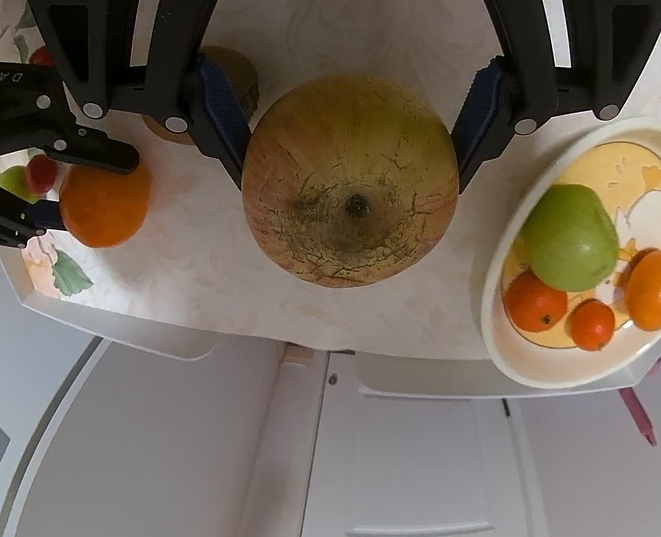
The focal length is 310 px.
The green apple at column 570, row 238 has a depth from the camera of 10.3 centimeters.
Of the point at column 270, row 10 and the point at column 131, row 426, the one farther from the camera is the point at column 131, row 426.
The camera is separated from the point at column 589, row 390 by 17.3 centimeters.
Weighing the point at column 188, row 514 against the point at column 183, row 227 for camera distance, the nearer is the point at column 183, row 227.
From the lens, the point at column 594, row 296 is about 16.0 centimeters away.
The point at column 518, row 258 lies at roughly 15.6 centimeters from the camera.
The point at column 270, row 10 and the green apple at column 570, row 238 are 17.0 centimeters apart.
